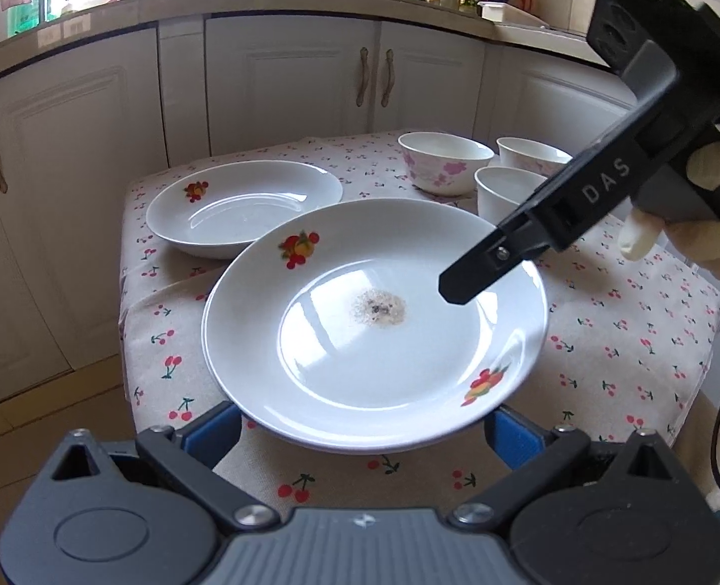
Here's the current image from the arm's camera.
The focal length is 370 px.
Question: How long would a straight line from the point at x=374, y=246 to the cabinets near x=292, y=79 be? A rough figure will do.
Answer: 60 centimetres

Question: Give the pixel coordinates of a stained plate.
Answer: x=375, y=326

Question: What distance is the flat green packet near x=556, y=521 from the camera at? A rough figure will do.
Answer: not found

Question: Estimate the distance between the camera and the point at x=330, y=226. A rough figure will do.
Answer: 24 centimetres

